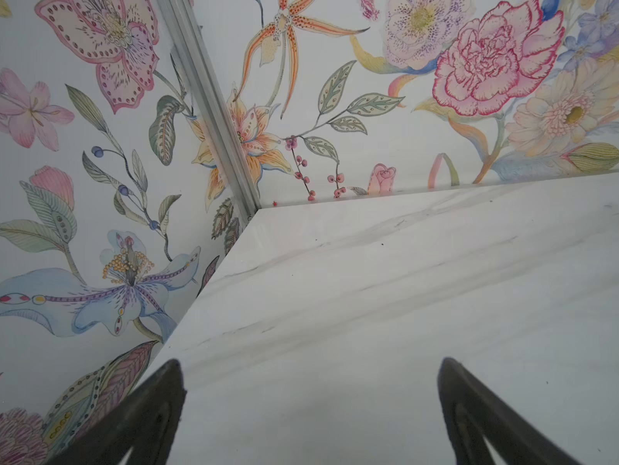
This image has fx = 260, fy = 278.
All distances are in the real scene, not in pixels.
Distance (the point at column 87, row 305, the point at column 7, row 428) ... 0.10 meters.
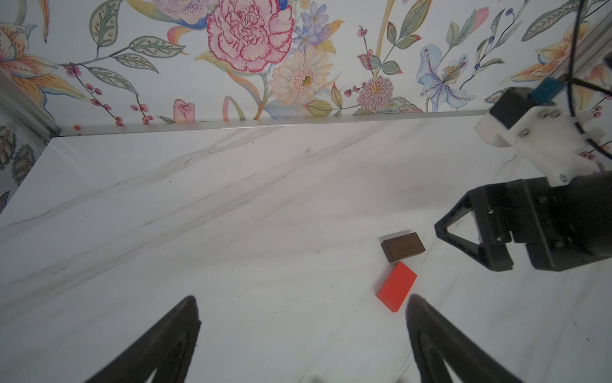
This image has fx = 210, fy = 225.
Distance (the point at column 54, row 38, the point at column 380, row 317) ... 0.65 meters.
